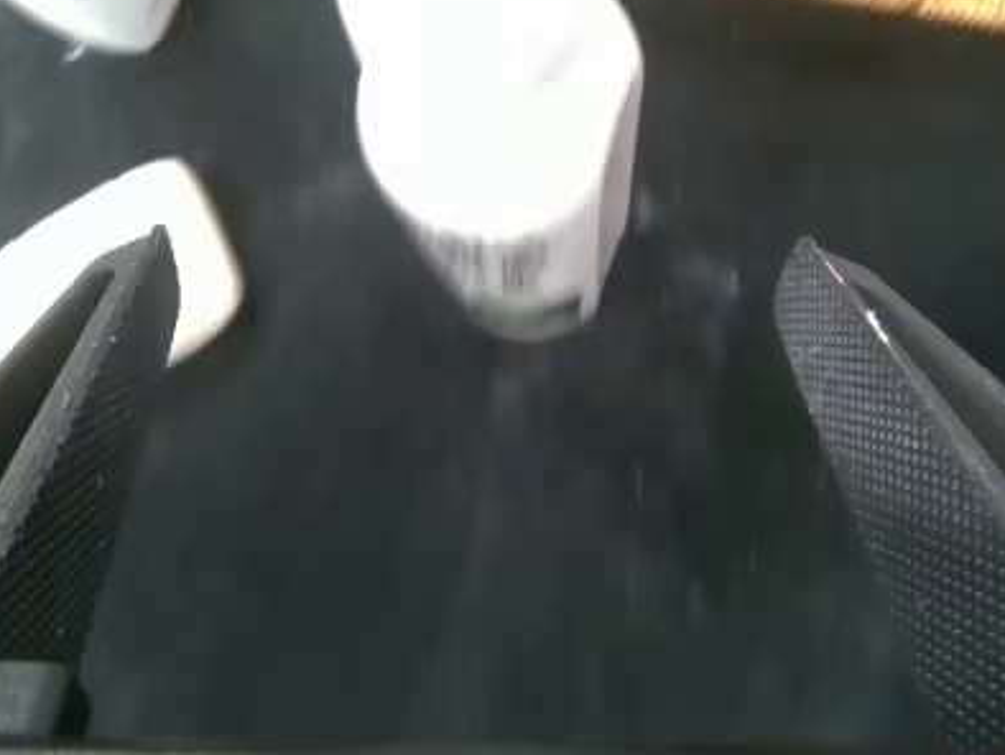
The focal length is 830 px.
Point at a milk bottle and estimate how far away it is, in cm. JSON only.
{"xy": [493, 80], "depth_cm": 13.6}
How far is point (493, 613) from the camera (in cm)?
23.5
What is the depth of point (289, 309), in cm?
27.2
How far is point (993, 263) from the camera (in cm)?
22.9
